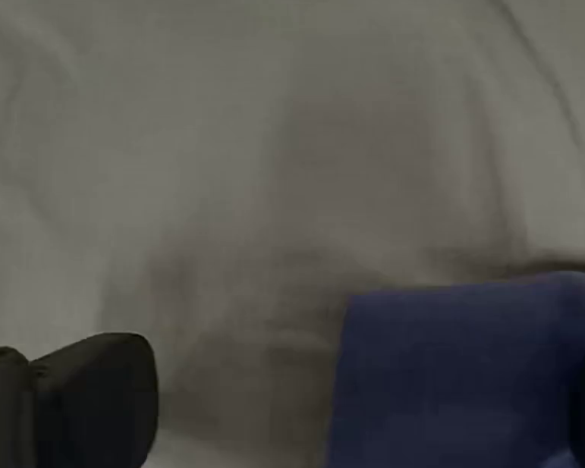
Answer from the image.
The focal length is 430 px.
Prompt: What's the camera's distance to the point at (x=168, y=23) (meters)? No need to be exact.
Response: Roughly 0.15 m from the viewpoint.

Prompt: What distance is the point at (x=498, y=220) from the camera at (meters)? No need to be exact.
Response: It's roughly 0.11 m from the lens.

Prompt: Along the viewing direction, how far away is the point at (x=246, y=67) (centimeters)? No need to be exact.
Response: Close to 14 cm.

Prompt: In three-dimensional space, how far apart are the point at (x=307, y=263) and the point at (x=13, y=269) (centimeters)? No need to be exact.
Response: They're about 10 cm apart.

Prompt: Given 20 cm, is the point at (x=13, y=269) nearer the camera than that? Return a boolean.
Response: True

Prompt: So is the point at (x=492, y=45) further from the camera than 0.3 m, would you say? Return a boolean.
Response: False

